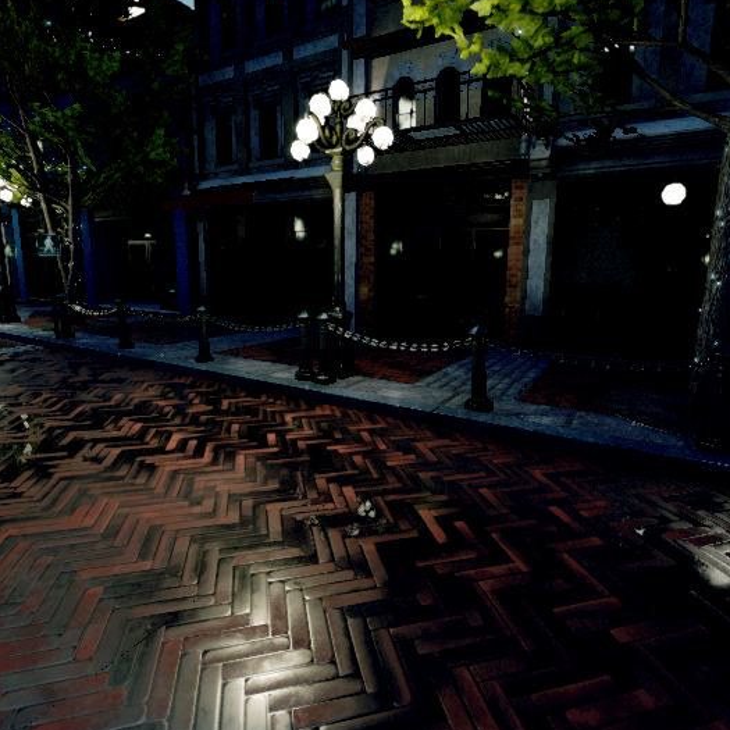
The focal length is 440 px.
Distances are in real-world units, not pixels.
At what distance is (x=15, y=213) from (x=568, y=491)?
71.8 ft

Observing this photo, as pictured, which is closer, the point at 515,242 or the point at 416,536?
the point at 416,536

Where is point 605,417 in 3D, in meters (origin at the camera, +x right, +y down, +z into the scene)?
(2.39, 0.51, 4.40)

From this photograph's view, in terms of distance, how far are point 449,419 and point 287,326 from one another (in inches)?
101

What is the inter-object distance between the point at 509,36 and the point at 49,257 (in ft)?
31.1

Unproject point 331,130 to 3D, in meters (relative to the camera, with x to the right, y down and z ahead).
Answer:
(-0.40, -2.85, 5.23)

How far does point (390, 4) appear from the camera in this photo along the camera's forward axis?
348 inches

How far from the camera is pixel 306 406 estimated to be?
517 centimetres

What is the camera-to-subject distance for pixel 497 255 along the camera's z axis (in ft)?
28.2

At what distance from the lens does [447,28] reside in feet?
14.0

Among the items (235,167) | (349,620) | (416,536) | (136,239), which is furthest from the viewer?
(136,239)

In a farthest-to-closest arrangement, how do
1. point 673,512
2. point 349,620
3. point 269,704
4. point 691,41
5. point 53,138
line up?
point 53,138, point 691,41, point 673,512, point 349,620, point 269,704

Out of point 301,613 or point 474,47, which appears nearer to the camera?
point 301,613

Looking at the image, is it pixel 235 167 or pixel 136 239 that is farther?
pixel 136 239

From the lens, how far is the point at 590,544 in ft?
8.67

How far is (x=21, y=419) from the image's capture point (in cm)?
473

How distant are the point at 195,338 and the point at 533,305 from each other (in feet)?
21.9

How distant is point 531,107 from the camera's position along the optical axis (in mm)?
6068

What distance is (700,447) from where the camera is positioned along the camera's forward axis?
3649 mm

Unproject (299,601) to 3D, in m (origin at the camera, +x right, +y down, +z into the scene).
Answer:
(-0.31, 1.13, 2.22)

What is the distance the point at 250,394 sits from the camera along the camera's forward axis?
223 inches

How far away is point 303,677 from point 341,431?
8.68 ft

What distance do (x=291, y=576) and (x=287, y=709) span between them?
0.71 metres
